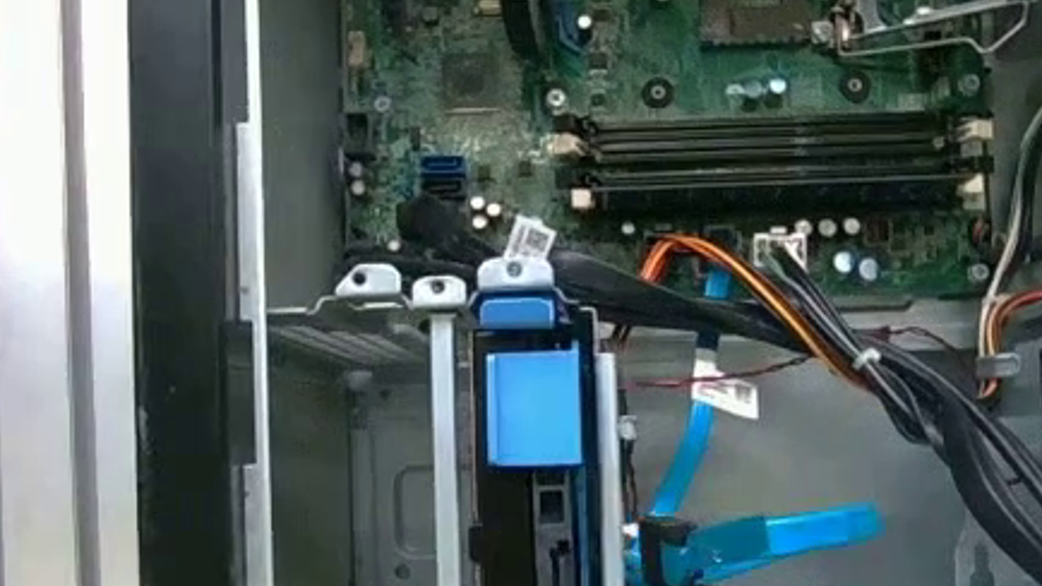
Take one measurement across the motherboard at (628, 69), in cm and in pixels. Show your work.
Real size ≈ 24.3 cm
Edge pixels: (346, 69), (985, 69)
Size in the image = 985 - 346 = 639 px
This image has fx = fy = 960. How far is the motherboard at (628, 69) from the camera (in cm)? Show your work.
Distance = focal length · real size / size in the image = 960 · 24.3 / 639 = 36.5 cm
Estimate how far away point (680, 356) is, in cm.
32.6
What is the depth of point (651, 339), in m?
0.32
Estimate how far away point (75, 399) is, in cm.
38.2
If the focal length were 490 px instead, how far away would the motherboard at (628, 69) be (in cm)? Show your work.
Distance = focal length · real size / size in the image = 490 · 24.3 / 639 = 18.6 cm
